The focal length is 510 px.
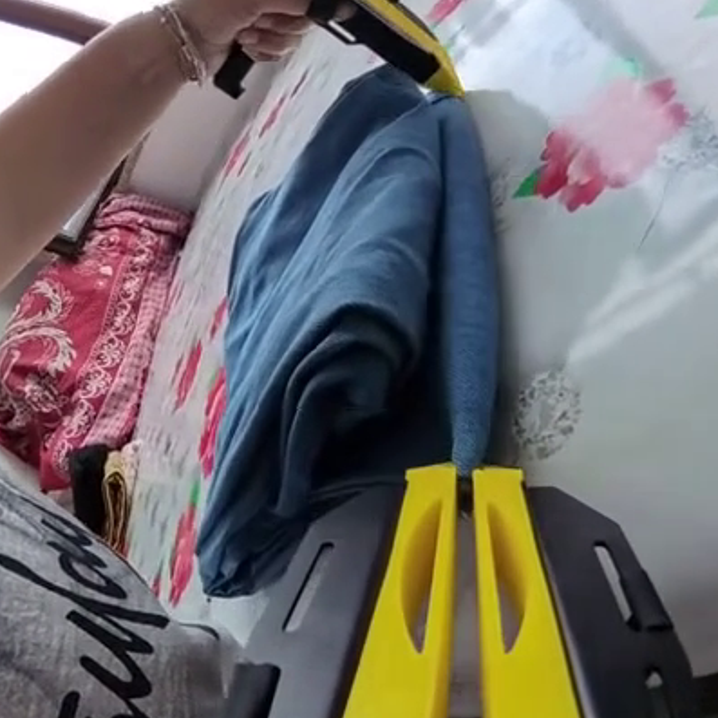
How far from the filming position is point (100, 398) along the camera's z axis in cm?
165.2

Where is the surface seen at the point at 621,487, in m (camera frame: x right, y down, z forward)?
(0.082, 0.038, 0.142)

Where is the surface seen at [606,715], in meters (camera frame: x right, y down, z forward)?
(0.033, 0.047, 0.052)

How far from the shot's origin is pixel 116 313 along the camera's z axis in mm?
1842

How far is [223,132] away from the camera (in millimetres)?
2034

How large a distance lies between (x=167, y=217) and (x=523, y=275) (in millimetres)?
2088

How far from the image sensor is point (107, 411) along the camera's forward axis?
1.646 meters

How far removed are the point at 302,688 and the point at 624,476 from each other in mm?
122

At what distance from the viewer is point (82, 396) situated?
5.394 feet

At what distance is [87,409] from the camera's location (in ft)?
5.346

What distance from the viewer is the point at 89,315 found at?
1.809m

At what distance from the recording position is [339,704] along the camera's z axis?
0.202 feet

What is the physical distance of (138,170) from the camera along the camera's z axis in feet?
6.913

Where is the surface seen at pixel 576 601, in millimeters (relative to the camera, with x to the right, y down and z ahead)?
(35, 39, 71)
